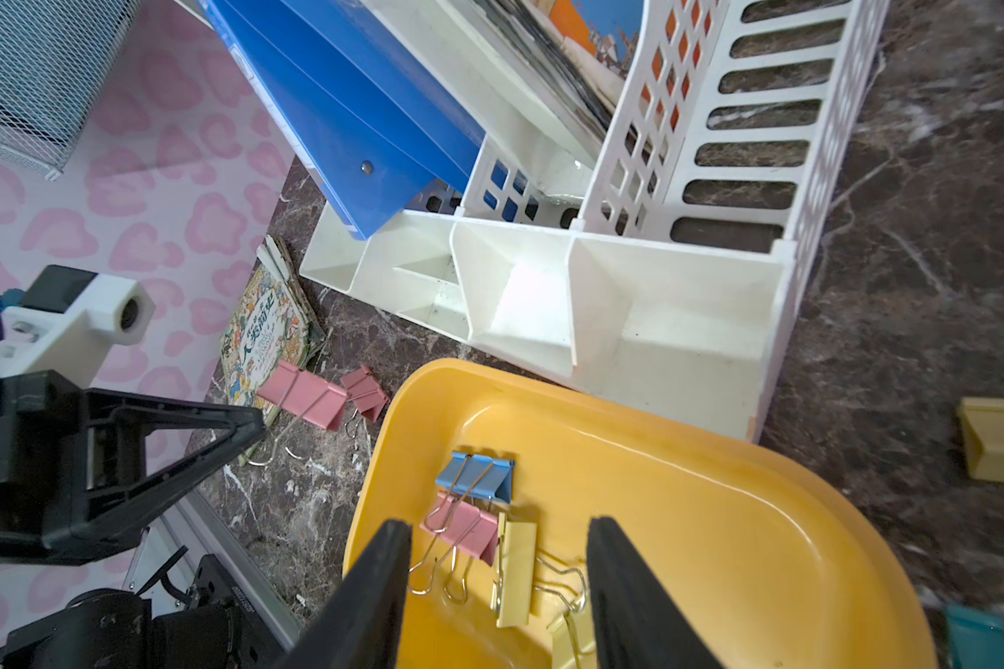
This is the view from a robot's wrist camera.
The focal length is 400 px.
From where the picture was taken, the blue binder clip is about 263 mm away.
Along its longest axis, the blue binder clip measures 49 mm.
